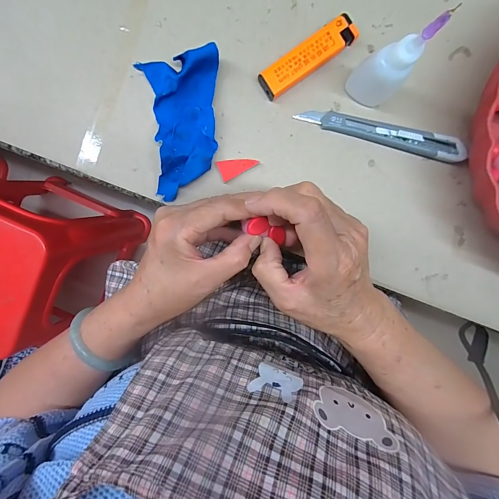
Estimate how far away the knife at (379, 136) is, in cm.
23.7
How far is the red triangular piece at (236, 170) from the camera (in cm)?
24.8
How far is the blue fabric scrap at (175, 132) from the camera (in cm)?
23.9
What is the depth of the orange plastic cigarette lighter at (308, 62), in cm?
23.3
